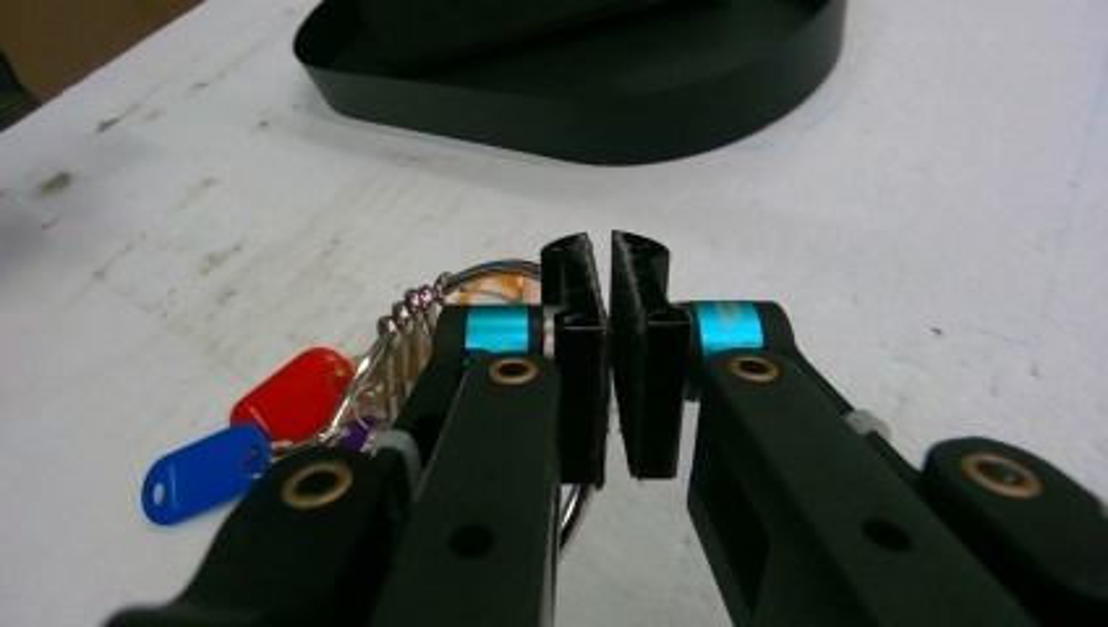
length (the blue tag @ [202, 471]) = 4.5 centimetres
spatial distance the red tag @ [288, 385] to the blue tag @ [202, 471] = 3.5 centimetres
